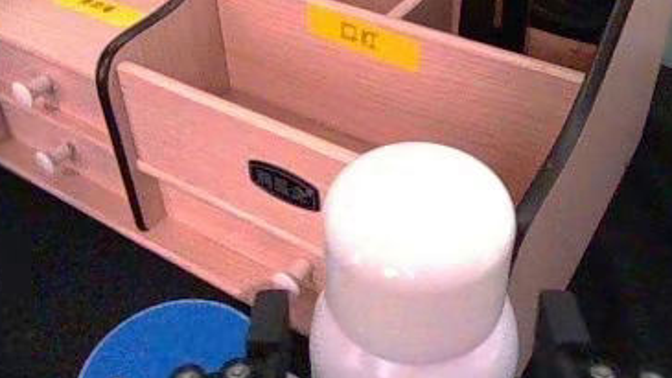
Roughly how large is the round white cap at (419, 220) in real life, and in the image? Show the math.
Physical size ≈ 4.4 cm
Opposite edges: (419, 142), (419, 362)
Apparent size = 362 - 142 = 220 px
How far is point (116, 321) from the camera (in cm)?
28.4
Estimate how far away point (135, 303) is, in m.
0.291
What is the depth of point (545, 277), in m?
0.245
